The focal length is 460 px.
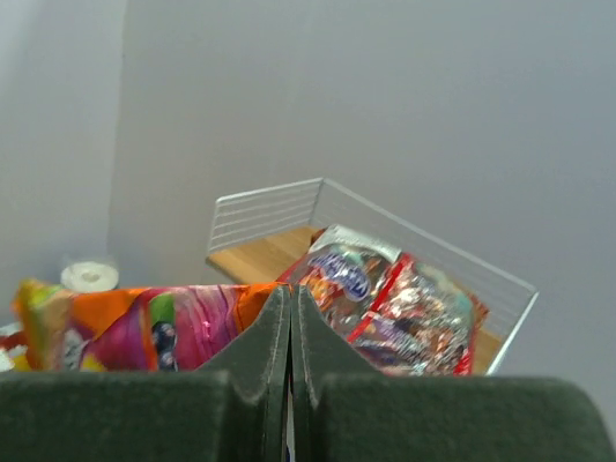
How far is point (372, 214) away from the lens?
1.932 ft

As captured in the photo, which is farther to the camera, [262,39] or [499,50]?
[262,39]

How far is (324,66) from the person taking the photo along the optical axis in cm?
66.3

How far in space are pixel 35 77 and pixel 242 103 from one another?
35.6cm

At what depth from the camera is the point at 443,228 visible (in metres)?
0.628

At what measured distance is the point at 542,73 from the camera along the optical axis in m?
0.523

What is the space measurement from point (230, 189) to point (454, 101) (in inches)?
16.09

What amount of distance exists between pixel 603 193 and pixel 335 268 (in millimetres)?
335

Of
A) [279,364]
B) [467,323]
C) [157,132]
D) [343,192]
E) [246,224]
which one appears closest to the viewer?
[279,364]

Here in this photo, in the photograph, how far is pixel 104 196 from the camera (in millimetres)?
983

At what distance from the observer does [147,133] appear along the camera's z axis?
0.887 meters

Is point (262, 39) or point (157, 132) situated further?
point (157, 132)

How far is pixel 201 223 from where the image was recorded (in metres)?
0.867

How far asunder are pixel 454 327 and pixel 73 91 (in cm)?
77.5

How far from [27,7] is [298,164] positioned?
1.620 ft

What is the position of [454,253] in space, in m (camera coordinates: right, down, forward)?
(0.173, 0.027, 0.539)

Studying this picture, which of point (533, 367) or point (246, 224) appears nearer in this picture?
point (246, 224)

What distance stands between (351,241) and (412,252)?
5.28 inches

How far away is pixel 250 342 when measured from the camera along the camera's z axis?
96 millimetres

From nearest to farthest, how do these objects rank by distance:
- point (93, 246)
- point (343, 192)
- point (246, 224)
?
point (246, 224)
point (343, 192)
point (93, 246)

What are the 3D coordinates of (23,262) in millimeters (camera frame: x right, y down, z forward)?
(-564, 63, 878)

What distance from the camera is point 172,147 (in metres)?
0.860

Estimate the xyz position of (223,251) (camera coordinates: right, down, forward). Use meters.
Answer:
(-0.095, 0.023, 0.508)
